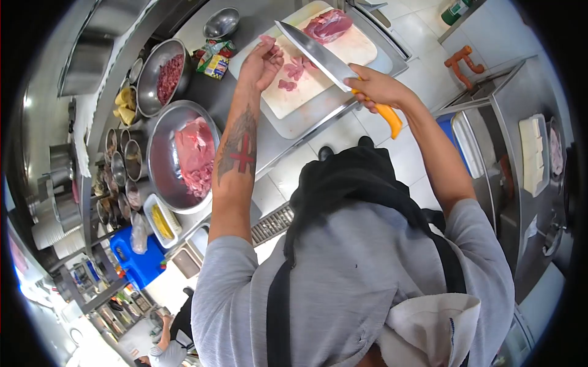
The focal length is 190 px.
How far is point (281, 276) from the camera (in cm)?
20.4

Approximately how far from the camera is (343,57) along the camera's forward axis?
1.319ft

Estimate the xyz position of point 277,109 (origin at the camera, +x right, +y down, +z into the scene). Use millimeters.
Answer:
(-43, -222, 481)

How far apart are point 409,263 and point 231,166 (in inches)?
12.83

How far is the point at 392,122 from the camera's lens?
321 millimetres

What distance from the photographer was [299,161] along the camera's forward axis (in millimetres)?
1437

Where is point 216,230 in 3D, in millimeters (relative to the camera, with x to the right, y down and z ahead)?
(-125, 67, 285)

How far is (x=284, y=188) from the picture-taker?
154.3 centimetres

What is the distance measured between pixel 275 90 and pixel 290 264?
443mm

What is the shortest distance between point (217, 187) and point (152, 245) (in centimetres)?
75.6

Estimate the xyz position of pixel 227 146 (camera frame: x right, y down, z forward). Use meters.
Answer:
(-0.127, -0.085, 0.340)

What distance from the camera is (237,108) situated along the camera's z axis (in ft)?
1.109

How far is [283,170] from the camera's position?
1.482 meters

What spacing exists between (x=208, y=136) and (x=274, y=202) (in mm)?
1125

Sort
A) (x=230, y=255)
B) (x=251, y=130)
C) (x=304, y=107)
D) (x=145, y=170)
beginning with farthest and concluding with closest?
(x=145, y=170) > (x=304, y=107) > (x=251, y=130) > (x=230, y=255)

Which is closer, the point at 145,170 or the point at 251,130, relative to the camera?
the point at 251,130

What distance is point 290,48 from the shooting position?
1.412ft

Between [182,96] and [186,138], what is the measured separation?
21.5 cm

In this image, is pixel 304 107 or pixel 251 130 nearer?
pixel 251 130

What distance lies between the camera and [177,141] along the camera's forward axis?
505mm

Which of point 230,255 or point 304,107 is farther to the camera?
point 304,107

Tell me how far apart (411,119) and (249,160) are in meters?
0.325

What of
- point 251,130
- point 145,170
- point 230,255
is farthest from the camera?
point 145,170
